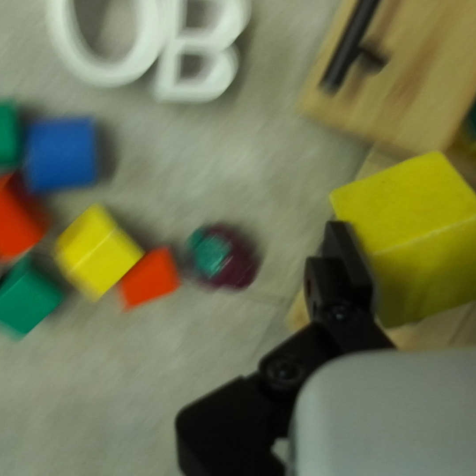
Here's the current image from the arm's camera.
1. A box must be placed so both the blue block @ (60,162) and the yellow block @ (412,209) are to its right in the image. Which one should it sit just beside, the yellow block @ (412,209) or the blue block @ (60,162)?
the blue block
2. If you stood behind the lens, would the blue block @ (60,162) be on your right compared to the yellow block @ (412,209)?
no
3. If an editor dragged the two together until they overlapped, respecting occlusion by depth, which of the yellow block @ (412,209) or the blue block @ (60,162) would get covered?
the blue block
